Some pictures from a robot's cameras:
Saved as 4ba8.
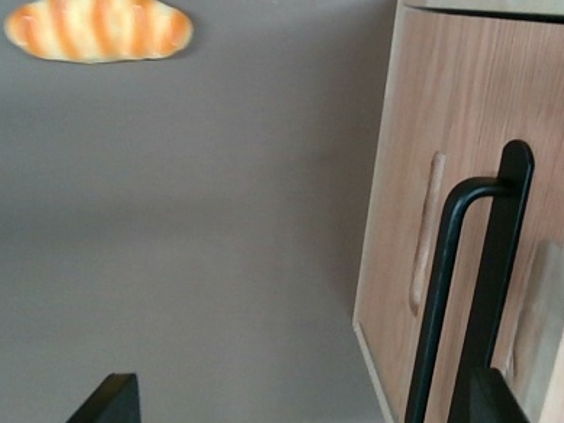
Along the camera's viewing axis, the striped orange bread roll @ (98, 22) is 17 inches out.
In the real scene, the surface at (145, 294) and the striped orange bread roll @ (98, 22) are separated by 10 inches, point to point.
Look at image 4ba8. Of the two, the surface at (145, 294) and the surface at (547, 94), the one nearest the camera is the surface at (547, 94).
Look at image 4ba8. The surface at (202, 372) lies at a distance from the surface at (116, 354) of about 3 inches.
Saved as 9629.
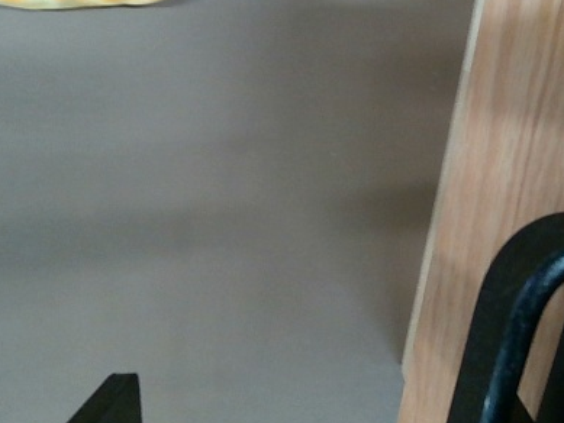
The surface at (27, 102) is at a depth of 13 inches.
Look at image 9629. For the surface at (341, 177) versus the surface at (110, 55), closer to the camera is the surface at (110, 55).
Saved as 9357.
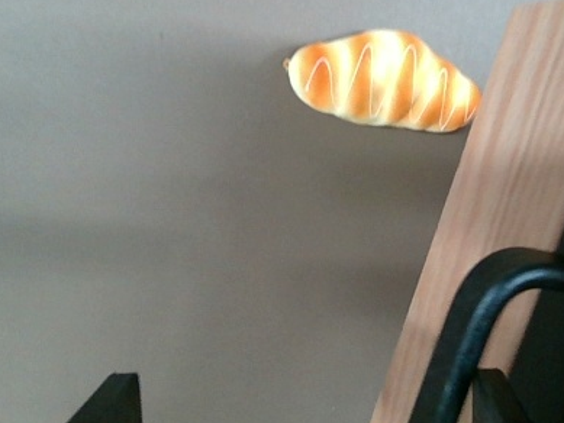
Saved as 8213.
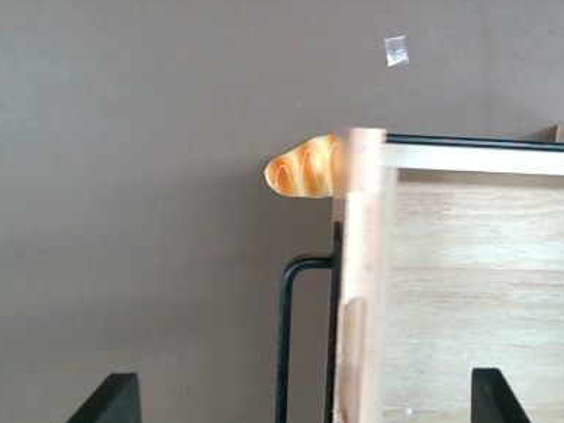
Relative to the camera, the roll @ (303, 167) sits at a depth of 22 inches.
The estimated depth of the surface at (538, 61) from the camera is 22 inches.
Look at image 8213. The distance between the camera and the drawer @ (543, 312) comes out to 15 inches.
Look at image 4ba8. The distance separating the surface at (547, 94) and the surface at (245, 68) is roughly 12 inches.
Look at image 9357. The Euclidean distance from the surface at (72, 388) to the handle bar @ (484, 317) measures 14 inches.
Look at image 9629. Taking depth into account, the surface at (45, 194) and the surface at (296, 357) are 8 inches apart.
